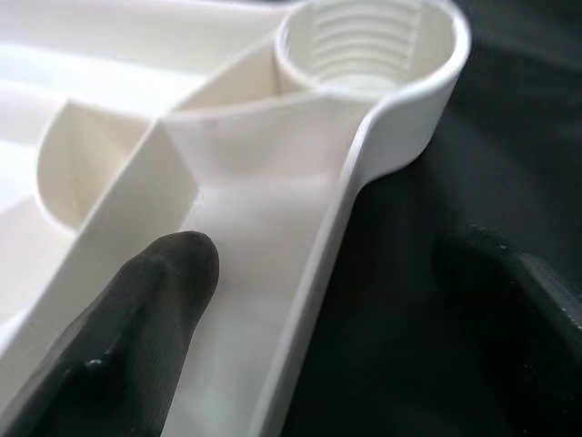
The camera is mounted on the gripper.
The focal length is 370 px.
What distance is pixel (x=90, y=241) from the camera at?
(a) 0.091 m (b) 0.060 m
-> (a)
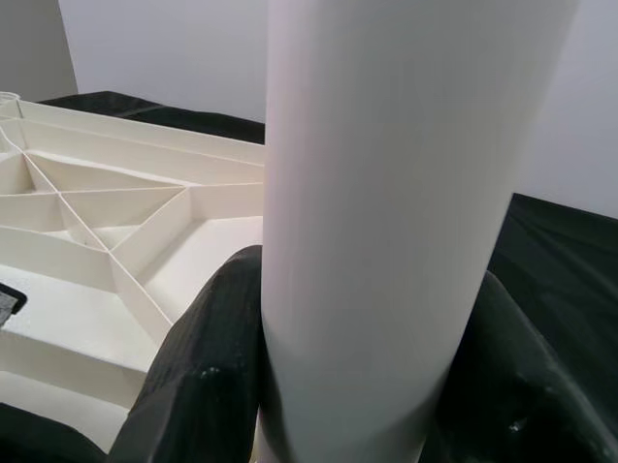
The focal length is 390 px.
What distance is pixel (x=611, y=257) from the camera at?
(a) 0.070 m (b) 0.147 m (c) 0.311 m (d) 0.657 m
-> (c)
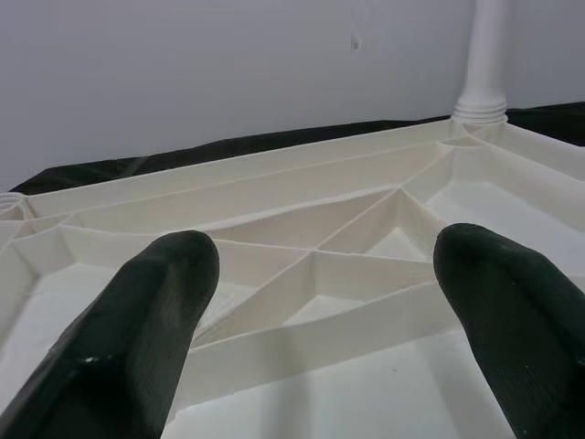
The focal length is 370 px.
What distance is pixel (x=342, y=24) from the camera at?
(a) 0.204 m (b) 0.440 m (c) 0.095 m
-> (b)
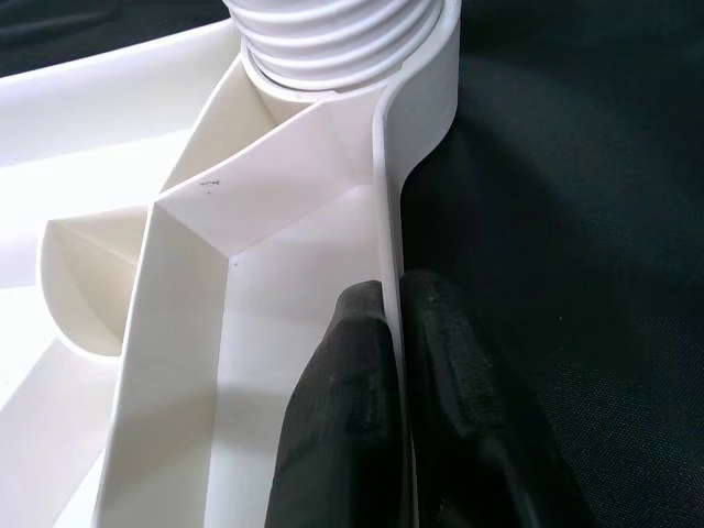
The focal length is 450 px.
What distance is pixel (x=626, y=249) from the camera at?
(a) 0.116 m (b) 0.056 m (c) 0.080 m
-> (a)
